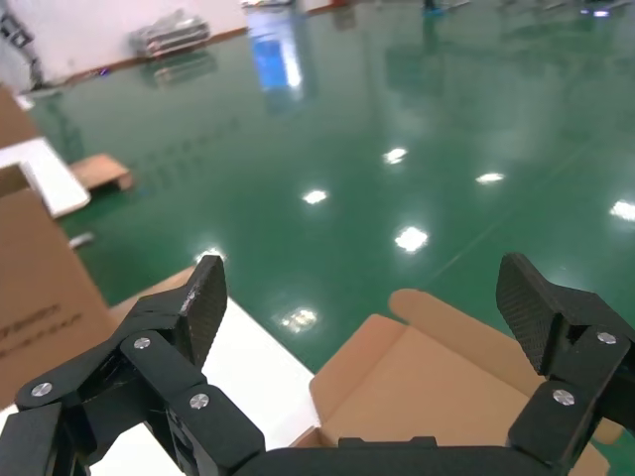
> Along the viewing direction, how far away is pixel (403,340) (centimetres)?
Approx. 54.5 cm.
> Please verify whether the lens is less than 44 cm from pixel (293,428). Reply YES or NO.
NO.
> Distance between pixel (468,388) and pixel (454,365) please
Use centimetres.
Approx. 3.2 cm.
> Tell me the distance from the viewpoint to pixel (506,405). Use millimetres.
Approx. 442 mm.
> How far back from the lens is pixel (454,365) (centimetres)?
Approx. 49.6 cm.
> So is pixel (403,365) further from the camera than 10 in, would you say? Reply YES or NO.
YES.
